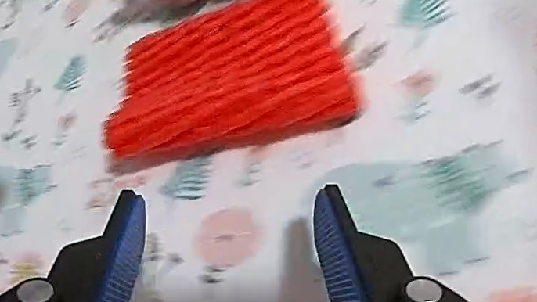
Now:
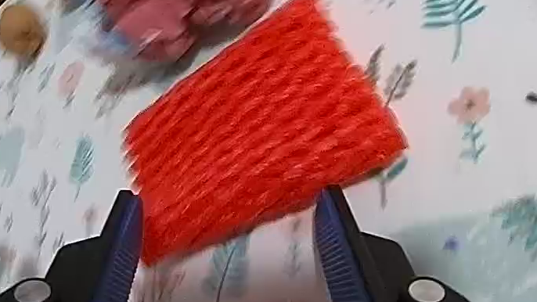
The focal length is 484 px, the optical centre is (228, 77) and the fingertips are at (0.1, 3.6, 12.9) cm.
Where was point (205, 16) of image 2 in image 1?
out of view
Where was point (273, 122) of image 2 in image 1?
[262, 64]
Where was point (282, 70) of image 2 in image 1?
[279, 27]
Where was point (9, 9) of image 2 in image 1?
out of view
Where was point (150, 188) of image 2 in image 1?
[139, 96]
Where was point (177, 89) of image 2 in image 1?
[184, 24]
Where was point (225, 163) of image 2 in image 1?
[212, 86]
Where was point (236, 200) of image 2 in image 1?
[213, 116]
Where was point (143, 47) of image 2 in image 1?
out of view
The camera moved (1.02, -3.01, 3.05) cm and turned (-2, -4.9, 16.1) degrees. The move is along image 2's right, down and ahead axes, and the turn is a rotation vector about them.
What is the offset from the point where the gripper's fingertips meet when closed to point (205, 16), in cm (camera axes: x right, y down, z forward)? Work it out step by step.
Same point in image 1: out of view, so can't triangulate
Depth by eye ~ 17.3 cm
Right of the camera = (x - centre x) * depth / focal length = (205 - 228) * 17.3 / 484 = -0.8 cm
Down from the camera = (y - centre y) * depth / focal length = (16 - 77) * 17.3 / 484 = -2.2 cm
Offset = (right, down, depth) - fingertips = (-0.8, -2.2, 17.3) - (0.1, 3.6, 12.9) = (-0.9, -5.8, 4.4) cm
Would the fingertips close on that exact spot? no
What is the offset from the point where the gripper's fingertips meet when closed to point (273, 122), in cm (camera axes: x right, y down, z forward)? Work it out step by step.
Same point in image 1: (262, 64)
Lens distortion: small
Without the rotation = (262, 64) rotated by (2, 4.9, -16.1) degrees = (296, 32)
Disparity in y = 32 - 122 = -90 px
Pixels from centre = 32 - 77 = -45 px
Depth = (focal length * move down - pixels from centre * move ahead) / disparity = (484 * (-3.01) - (-45) * 3.05) / (-90) = (-1456.84 - (-137.25)) / (-90) = -1319.59 / (-90) = 14.7 cm
Right of the camera = (x - centre x) * depth / focal length = (273 - 228) * 14.7 / 484 = 1.4 cm
Down from the camera = (y - centre y) * depth / focal length = (122 - 77) * 14.7 / 484 = 1.4 cm
Offset = (right, down, depth) - fingertips = (1.4, 1.4, 14.7) - (0.1, 3.6, 12.9) = (1.3, -2.2, 1.8) cm
Would the fingertips close on that exact spot? no
